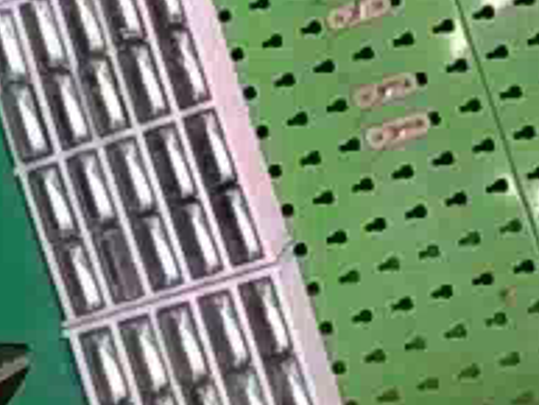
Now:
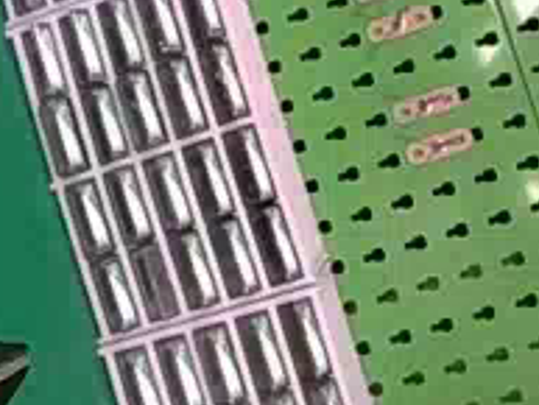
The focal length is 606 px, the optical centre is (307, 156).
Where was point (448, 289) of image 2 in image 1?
[407, 269]
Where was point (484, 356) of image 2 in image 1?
[443, 333]
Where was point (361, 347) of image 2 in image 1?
[324, 327]
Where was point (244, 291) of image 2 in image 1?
[206, 272]
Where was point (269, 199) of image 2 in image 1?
[229, 181]
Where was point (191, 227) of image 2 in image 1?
[154, 210]
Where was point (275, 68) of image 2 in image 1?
[237, 55]
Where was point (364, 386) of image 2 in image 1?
[327, 365]
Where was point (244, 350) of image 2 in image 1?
[207, 328]
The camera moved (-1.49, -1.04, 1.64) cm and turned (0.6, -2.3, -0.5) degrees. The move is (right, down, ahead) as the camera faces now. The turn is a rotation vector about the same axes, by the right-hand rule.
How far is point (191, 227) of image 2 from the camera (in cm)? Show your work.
In image 1: (154, 210)
Lens distortion: small
Without the rotation = (154, 210) rotated by (-0.6, 2.3, 0.5) degrees = (179, 215)
Parallax in x = 179 - 191 = -12 px
Pixels from centre = 179 - 307 = -128 px
Depth = (focal length * move right - pixels from centre * move ahead) / parallax = (606 * (-1.49) - (-128) * 1.64) / (-12) = (-902.94 - (-209.92)) / (-12) = -693.02 / (-12) = 57.8 cm
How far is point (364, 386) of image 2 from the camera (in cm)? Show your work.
In image 1: (327, 365)
Lens distortion: small
Without the rotation = (327, 365) rotated by (-0.6, 2.3, 0.5) degrees = (350, 373)
Parallax in x = 350 - 364 = -14 px
Pixels from centre = 350 - 307 = 43 px
Depth = (focal length * move right - pixels from centre * move ahead) / parallax = (606 * (-1.49) - 43 * 1.64) / (-14) = (-902.94 - 70.52) / (-14) = -973.46 / (-14) = 69.5 cm
